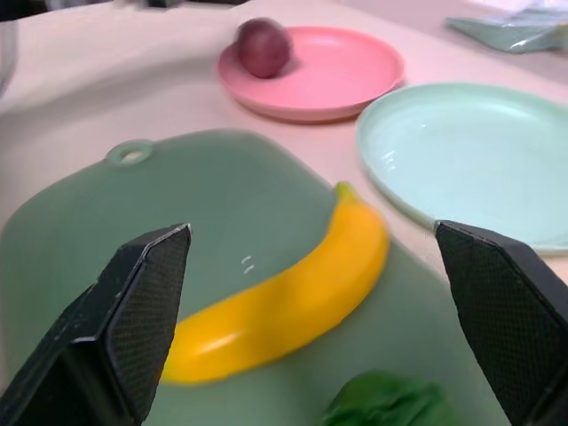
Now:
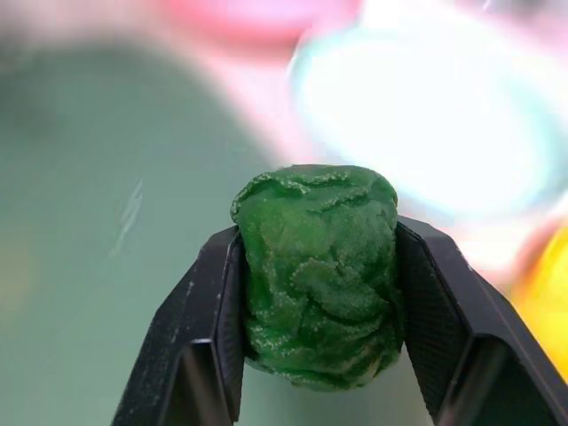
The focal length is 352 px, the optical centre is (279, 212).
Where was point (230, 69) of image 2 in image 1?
[290, 130]
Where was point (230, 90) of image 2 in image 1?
[294, 146]
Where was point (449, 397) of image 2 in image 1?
on the gripper
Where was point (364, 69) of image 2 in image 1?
[407, 111]
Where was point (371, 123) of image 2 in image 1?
[423, 156]
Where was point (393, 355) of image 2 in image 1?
on the gripper
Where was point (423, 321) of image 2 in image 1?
on the gripper
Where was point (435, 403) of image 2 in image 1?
on the gripper
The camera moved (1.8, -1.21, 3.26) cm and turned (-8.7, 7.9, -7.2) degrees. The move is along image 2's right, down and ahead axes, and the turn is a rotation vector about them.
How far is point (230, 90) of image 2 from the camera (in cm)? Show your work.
In image 1: (294, 146)
Lens distortion: small
Without the rotation = (294, 146) rotated by (8.7, -7.9, 7.2) degrees = (257, 88)
Parallax in x = 257 - 230 = 27 px
Pixels from centre = 257 - 279 = -22 px
Depth = (focal length * move right - pixels from centre * move ahead) / parallax = (352 * 1.8 - (-22) * 3.26) / 27 = (633.6 - (-71.72)) / 27 = 705.32 / 27 = 26.1 cm
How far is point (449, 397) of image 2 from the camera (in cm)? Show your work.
In image 1: it moves with the camera, so can't triangulate
Estimated depth ≈ 6.4 cm
